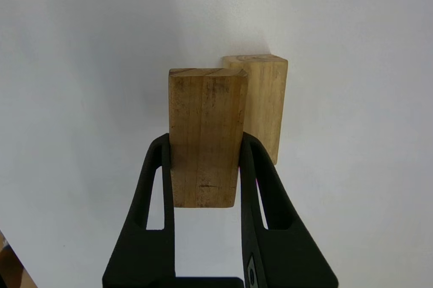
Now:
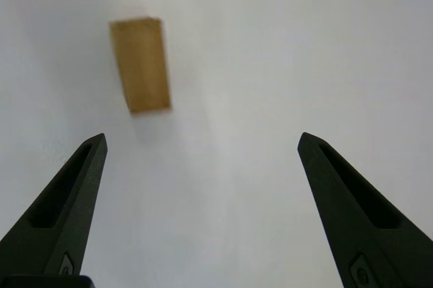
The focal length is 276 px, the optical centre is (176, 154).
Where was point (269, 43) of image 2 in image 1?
[410, 89]
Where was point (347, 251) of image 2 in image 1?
on the gripper
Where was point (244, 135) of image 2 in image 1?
[344, 193]
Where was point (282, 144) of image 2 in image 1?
[387, 208]
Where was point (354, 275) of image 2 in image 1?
on the gripper
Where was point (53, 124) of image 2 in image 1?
[124, 155]
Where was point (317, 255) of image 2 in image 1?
out of view
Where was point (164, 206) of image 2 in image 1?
[230, 256]
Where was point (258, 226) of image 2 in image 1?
out of view
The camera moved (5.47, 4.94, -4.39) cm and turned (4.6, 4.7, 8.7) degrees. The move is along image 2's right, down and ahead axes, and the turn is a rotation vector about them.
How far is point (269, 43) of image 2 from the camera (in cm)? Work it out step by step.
Same point in image 1: (410, 89)
Lens distortion: small
Corrected for the turn = (410, 89) rotated by (-4.6, -4.7, -8.7) degrees = (360, 85)
Parallax in x = 360 − 269 = 91 px
Pixels from centre = 360 − 176 = 184 px
Depth = (focal length × move right − pixels from centre × move ahead) / parallax = (276 × 5.47 − 184 × (-4.39)) / 91 = (1509.72 − (-807.76)) / 91 = 2317.48 / 91 = 25.5 cm
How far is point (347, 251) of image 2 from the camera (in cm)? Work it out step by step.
Same point in image 1: it moves with the camera, so can't triangulate
Estimated depth ≈ 9.0 cm
